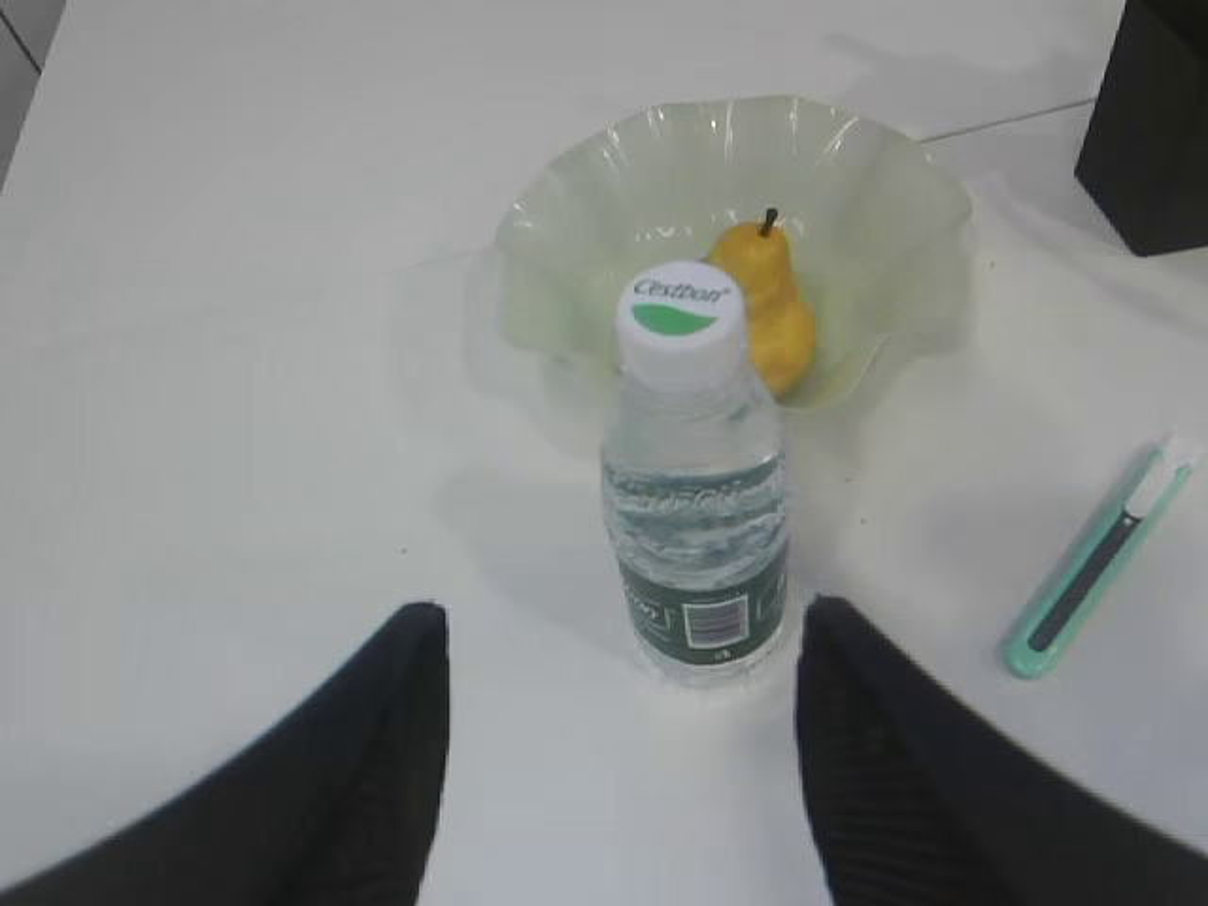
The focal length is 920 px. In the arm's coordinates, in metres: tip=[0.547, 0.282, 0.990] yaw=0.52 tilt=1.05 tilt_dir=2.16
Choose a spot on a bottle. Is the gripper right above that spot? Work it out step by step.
Bottle: at (693, 489)
Where the gripper would land: below the image
Offset right in the image ≈ 0.010 m
Offset up in the image ≈ 0.097 m
Image right, in the arm's axes = (cos(yaw), sin(yaw)) = (cos(0.52), sin(0.52)) = (0.868, 0.497)
Image up, in the arm's axes = (-sin(yaw), cos(yaw)) = (-0.497, 0.868)
Move = offset right × image right + offset up × image up = 0.010 × (0.868, 0.497) + 0.097 × (-0.497, 0.868) = (-0.040, 0.089) m
Goal = tip + move = (0.547, 0.282) + (-0.040, 0.089) = (0.507, 0.371) m
Length of the move = √((-0.040)² + 0.089²) = 0.098 m
Lined up (within 0.02 m)? 0.098 ≥ 0.02, so no
